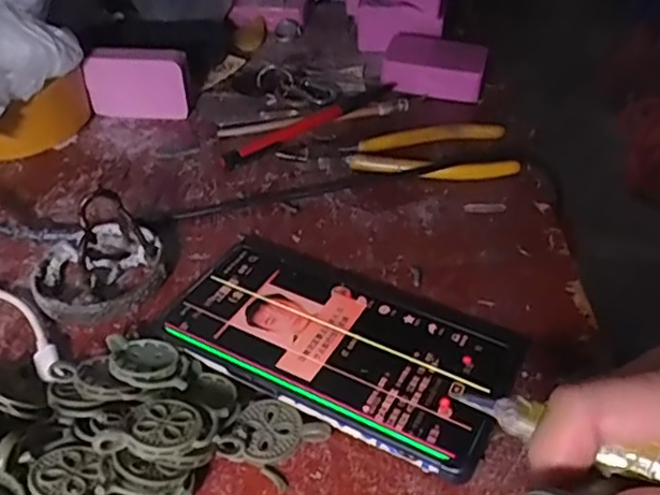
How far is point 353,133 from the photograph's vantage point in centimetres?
46.7

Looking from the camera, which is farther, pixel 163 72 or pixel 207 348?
pixel 163 72

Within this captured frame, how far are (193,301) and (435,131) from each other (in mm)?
215

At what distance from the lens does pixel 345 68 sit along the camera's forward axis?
52.2cm

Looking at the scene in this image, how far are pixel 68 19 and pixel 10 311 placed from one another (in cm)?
34.8

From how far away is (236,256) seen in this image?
1.152 feet

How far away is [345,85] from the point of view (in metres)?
0.505

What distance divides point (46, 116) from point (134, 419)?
0.276 m

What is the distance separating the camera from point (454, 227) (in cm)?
38.6

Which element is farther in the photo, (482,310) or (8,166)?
(8,166)

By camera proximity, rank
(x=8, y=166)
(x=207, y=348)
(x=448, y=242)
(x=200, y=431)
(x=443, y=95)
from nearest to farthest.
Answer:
(x=200, y=431) → (x=207, y=348) → (x=448, y=242) → (x=8, y=166) → (x=443, y=95)

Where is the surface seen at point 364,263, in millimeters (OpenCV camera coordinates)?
(19, 9, 363)

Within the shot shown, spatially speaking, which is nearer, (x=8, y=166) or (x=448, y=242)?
(x=448, y=242)

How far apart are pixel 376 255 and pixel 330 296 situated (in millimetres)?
52

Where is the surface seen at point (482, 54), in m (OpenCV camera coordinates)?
(0.119, -0.150, 0.504)

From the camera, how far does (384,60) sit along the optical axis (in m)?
0.486

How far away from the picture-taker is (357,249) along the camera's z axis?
0.371 meters

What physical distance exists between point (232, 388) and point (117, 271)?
10.5 centimetres

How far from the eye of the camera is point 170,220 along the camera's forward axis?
0.387 metres

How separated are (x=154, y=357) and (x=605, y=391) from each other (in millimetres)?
192

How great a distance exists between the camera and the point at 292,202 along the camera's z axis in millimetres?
401

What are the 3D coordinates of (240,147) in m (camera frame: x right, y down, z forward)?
(-0.061, -0.068, 0.447)

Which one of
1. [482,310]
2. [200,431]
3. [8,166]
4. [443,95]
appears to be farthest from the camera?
[443,95]
